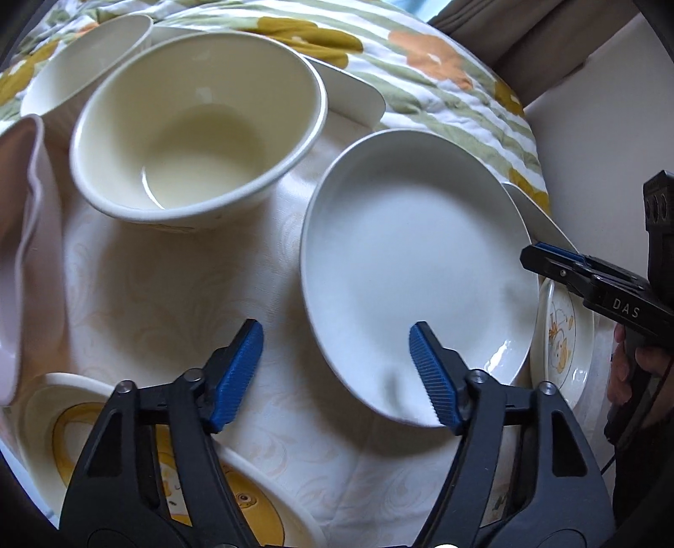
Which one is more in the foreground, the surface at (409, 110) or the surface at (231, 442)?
the surface at (231, 442)
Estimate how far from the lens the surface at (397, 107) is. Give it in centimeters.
about 45.3 cm
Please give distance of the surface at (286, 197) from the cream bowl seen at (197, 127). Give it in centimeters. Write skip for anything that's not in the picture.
about 7.2 cm
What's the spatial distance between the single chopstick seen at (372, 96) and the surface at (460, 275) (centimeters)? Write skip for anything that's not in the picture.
skip
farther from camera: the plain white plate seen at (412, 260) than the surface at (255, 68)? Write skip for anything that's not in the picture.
yes
